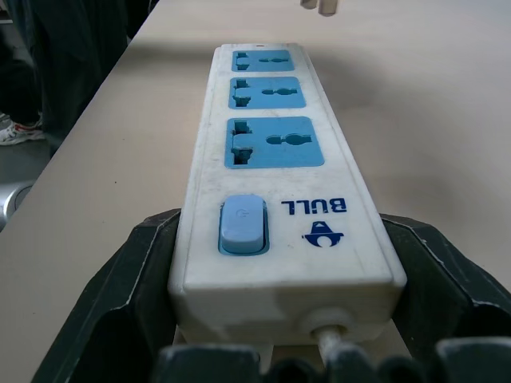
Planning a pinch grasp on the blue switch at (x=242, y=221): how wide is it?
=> roughly 1.0 centimeters
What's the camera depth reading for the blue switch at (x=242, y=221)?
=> roughly 7.5 centimeters
